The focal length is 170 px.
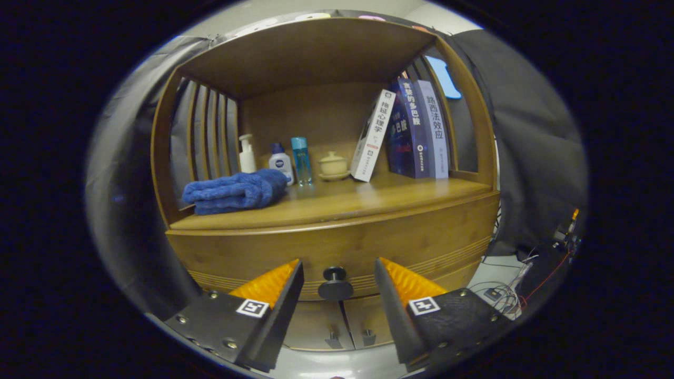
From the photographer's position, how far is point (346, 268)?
180 mm

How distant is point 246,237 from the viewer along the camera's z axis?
168mm

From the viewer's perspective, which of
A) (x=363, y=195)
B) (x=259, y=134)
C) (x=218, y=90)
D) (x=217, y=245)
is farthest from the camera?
(x=259, y=134)

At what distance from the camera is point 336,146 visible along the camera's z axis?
20.02 inches

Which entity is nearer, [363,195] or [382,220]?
[382,220]

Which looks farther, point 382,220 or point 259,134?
point 259,134

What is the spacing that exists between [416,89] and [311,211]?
0.357 metres

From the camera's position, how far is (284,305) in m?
0.079

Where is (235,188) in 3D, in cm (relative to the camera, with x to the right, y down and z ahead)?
(-15.5, -1.3, 22.1)

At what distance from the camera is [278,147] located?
434 mm

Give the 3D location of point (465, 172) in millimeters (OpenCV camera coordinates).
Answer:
(237, -53, 262)

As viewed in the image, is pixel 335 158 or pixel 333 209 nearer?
pixel 333 209

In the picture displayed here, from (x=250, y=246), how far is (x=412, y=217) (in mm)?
184

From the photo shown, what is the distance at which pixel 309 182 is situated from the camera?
444 millimetres

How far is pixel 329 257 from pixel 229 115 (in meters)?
0.551

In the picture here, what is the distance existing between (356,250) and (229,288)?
0.205 meters

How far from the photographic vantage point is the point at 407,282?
0.325 ft

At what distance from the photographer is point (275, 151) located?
43.3 cm

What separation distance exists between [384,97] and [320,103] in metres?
0.236

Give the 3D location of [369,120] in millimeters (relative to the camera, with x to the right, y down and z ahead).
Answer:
(72, -222, 397)

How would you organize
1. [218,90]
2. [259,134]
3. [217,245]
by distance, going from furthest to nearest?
[259,134]
[218,90]
[217,245]

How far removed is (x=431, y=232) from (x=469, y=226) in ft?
0.228

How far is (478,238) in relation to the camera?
0.193m
